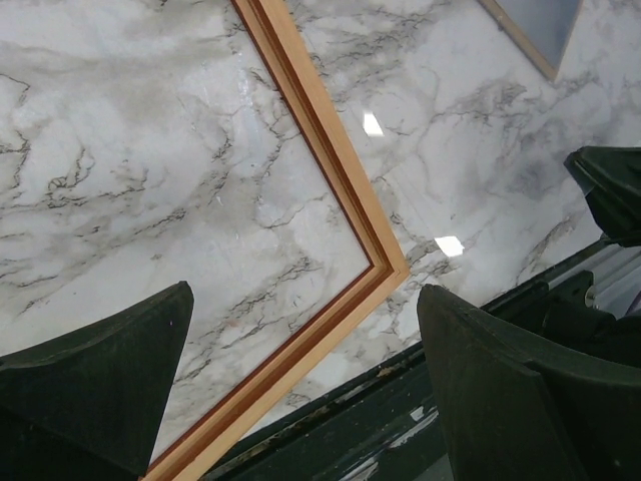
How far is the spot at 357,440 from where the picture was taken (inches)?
~13.8 inches
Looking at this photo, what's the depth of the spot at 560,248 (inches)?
~18.7 inches
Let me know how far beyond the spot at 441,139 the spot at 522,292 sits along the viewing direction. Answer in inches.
~4.1 inches
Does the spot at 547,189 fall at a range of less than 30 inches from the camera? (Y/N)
Y
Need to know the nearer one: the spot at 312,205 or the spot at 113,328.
the spot at 113,328
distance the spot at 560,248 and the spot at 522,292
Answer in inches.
~3.4 inches
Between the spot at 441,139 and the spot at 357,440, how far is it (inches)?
~10.9 inches
